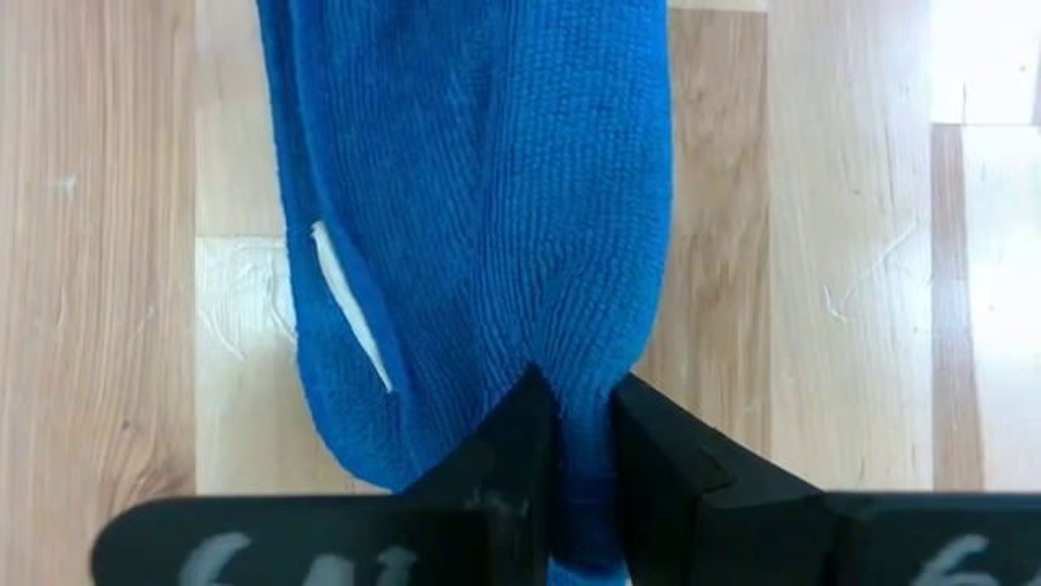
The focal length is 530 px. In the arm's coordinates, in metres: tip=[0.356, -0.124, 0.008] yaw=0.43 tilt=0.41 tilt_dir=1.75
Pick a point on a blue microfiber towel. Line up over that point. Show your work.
Blue microfiber towel: at (472, 111)
Spot straight below the gripper: (573, 390)
Offset right in the image: about -0.021 m
Offset up in the image: about 0.057 m
Image right, in the arm's axes = (cos(yaw), sin(yaw)) = (cos(0.43), sin(0.43)) = (0.909, 0.417)
Image up, in the arm's axes = (-sin(yaw), cos(yaw)) = (-0.417, 0.909)
Move = offset right * image right + offset up * image up = -0.021 * (0.909, 0.417) + 0.057 * (-0.417, 0.909) = (-0.043, 0.043) m
Target = tip + move = (0.356, -0.124) + (-0.043, 0.043) = (0.313, -0.081) m
Distance to move = sqrt((-0.043)^2 + 0.043^2) = 0.061 m
Lined up before moving (within 0.02 m)? 0.061 >= 0.02, so no
